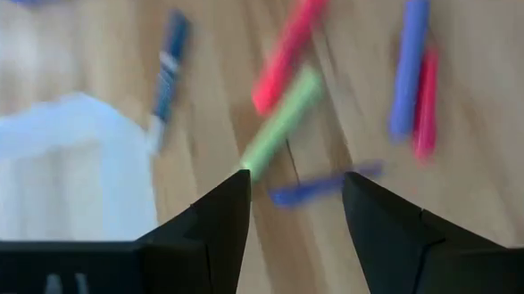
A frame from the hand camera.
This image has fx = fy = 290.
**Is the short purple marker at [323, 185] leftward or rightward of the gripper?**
right

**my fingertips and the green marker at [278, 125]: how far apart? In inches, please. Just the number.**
4.7

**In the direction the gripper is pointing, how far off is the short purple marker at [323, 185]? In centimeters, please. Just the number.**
10.1

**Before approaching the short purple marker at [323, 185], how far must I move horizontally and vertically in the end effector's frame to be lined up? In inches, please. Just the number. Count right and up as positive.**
[1.0, -2.2]

